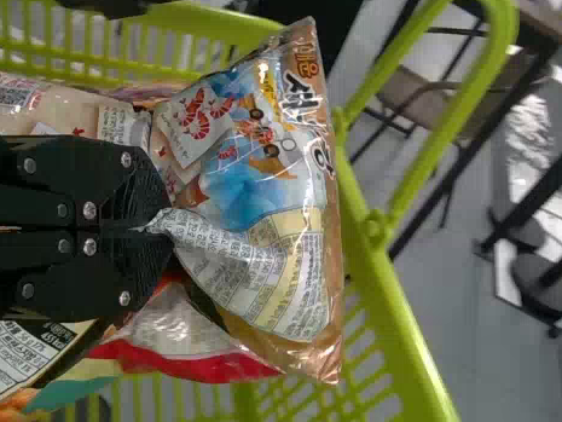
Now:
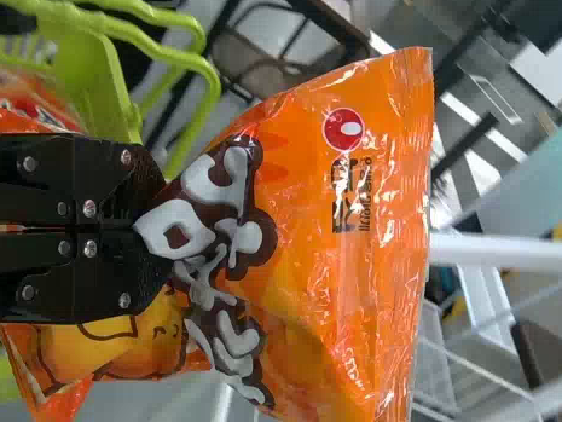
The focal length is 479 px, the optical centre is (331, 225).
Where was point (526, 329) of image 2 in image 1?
out of view
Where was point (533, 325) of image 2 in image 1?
out of view
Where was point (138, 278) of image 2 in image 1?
on the gripper
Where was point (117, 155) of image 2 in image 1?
on the gripper
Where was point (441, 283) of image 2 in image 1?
out of view
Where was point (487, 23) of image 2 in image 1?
out of view
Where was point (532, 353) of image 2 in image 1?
out of view
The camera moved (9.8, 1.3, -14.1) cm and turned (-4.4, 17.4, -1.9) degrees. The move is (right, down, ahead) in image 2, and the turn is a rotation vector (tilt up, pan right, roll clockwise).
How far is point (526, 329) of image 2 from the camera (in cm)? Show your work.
Match in image 1: out of view, so can't triangulate
Depth: about 119.1 cm
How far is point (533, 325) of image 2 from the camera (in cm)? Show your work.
Match in image 1: out of view, so can't triangulate
Depth: about 122.4 cm
